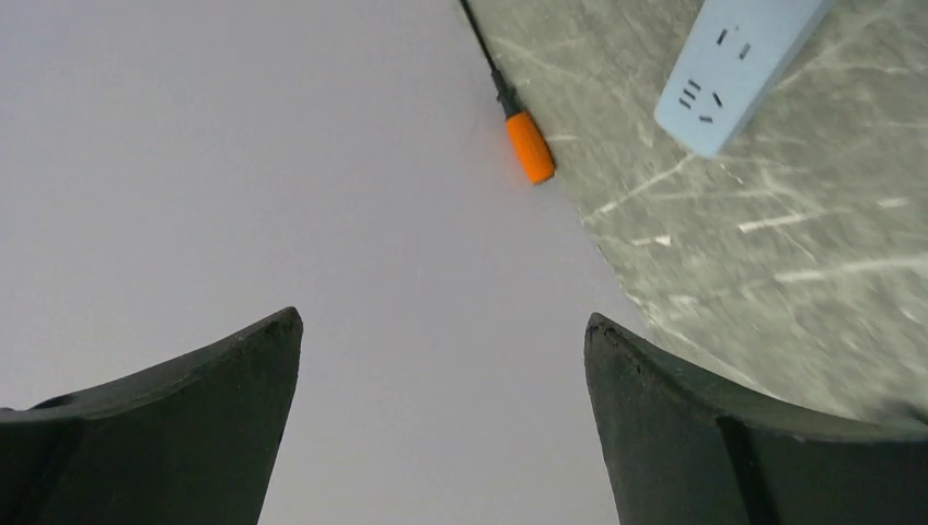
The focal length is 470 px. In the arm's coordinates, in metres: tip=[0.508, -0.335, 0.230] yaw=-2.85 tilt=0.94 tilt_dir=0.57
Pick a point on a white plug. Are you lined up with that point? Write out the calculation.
White plug: at (749, 35)
Going straight down, the gripper lands at: (839, 43)
Error right in the image: about -0.027 m
Error up in the image: about 0.001 m
Image right, in the arm's axes = (cos(yaw), sin(yaw)) = (cos(-2.85), sin(-2.85)) = (-0.958, -0.287)
Image up, in the arm's axes = (-sin(yaw), cos(yaw)) = (0.287, -0.958)
Move = error right * image right + error up * image up = -0.027 * (-0.958, -0.287) + 0.001 * (0.287, -0.958) = (0.026, 0.007) m
New position = tip + move = (0.508, -0.335) + (0.026, 0.007) = (0.534, -0.328) m
Length of the move = sqrt(0.026^2 + 0.007^2) = 0.027 m
Lined up (within 0.02 m)? 0.027 >= 0.02, so no
